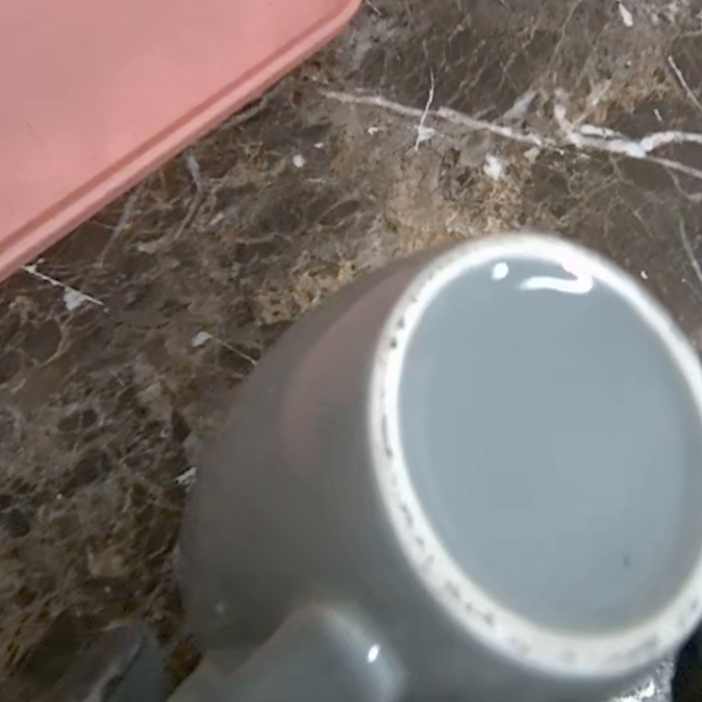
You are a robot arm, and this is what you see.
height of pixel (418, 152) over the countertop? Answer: 0.0 cm
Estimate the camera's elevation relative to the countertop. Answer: 17.8 cm
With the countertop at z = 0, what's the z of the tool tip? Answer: 7.7 cm
